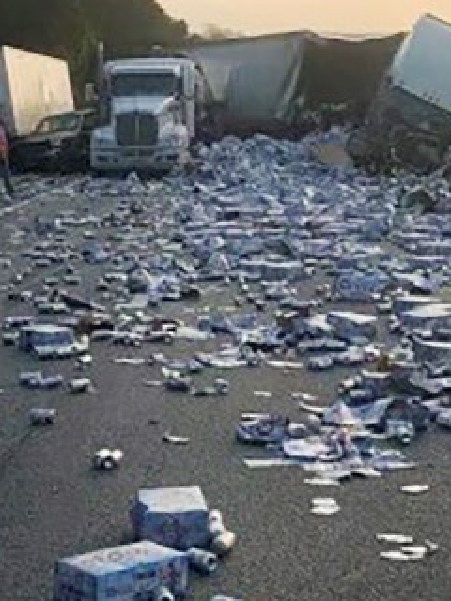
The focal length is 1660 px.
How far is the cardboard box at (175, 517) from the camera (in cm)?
643.8
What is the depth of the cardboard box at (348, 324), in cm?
1260.9
